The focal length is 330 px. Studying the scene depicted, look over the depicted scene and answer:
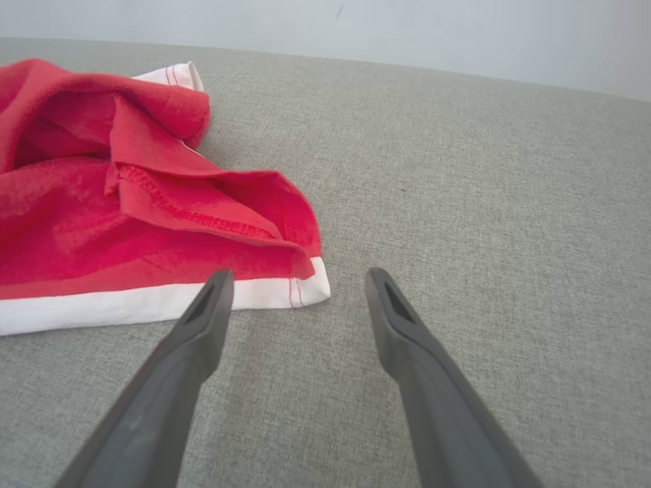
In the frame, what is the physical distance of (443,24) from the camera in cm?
41.8

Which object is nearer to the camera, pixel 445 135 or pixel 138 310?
pixel 138 310

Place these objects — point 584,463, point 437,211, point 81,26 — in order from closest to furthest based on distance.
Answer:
point 584,463 < point 437,211 < point 81,26

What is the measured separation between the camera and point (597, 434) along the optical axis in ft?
0.407

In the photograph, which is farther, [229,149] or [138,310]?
[229,149]

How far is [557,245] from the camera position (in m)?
0.172

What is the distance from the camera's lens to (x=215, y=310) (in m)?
0.087

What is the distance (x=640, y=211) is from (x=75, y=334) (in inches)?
11.67

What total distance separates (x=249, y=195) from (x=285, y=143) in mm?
81

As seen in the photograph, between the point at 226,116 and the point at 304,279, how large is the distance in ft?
0.472

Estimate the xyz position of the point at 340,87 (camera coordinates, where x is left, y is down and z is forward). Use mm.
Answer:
(-12, -126, 268)

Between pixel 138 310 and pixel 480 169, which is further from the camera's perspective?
pixel 480 169

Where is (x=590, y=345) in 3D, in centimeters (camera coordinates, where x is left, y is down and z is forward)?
(-11.2, 4.3, 14.3)

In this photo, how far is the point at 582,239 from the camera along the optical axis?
0.175 metres

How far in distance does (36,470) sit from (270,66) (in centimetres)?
29.7

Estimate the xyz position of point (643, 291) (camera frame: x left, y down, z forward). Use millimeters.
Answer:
(-150, 23, 159)

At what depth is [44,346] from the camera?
0.137 metres

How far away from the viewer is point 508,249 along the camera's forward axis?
0.557 feet

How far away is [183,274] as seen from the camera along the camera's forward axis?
146 mm

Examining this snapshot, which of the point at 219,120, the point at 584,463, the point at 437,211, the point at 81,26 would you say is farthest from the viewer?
the point at 81,26

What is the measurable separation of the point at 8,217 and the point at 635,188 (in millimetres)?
323

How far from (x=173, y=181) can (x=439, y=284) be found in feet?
0.406

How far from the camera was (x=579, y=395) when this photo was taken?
0.132m
